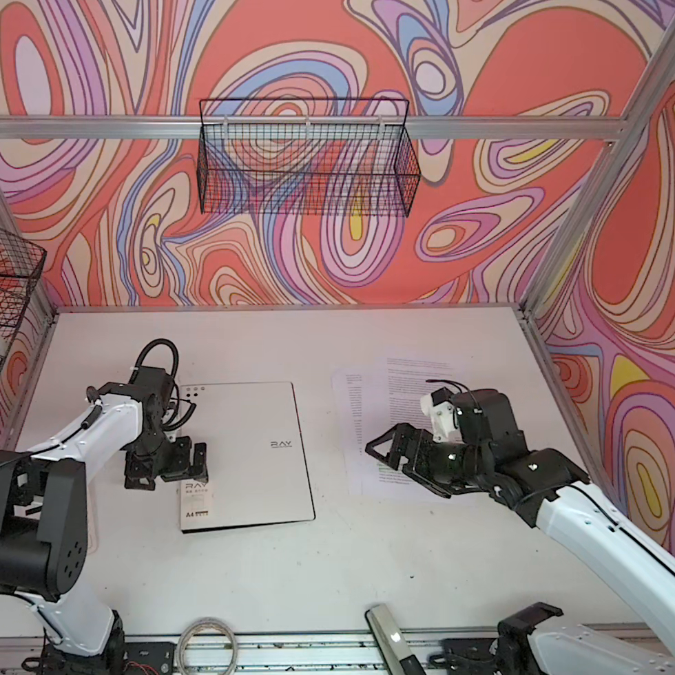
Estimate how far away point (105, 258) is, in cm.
116.2
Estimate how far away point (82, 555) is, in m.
0.51
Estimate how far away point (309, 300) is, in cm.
127.5
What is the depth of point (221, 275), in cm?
121.7
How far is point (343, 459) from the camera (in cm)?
97.7
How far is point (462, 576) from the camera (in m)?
0.83
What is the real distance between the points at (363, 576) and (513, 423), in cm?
38.6
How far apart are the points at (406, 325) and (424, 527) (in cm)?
53.5
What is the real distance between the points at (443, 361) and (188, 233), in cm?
64.1
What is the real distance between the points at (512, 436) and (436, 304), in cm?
71.2
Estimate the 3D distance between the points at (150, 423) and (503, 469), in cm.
45.7
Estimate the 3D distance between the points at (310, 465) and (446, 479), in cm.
31.8
